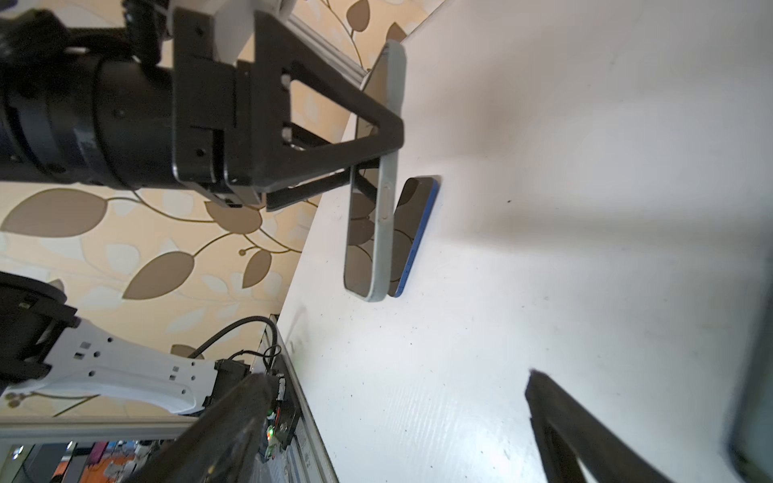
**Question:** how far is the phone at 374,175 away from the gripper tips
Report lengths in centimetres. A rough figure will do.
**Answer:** 11 cm.

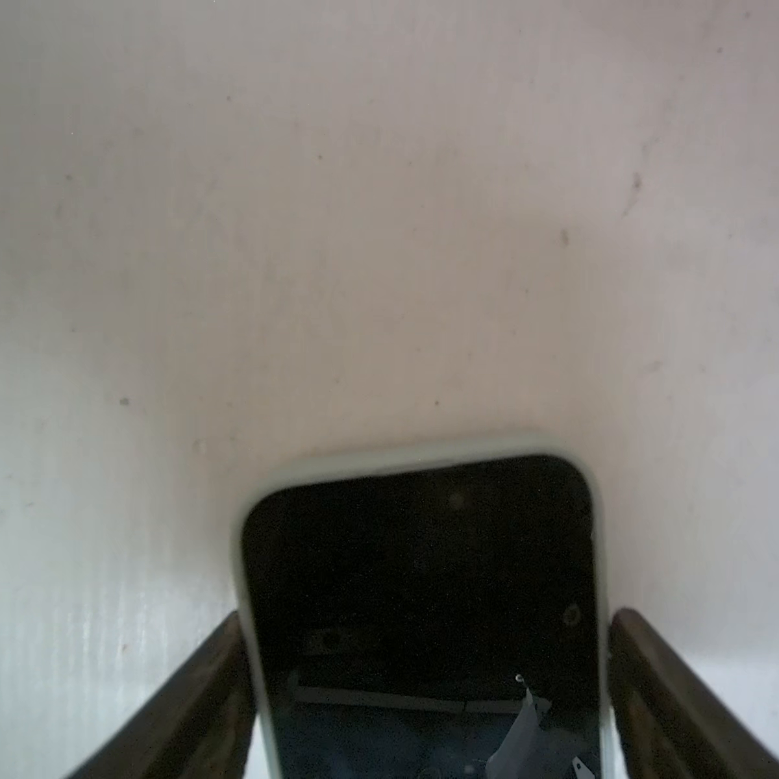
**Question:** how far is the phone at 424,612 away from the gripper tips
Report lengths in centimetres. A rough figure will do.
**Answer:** 1 cm.

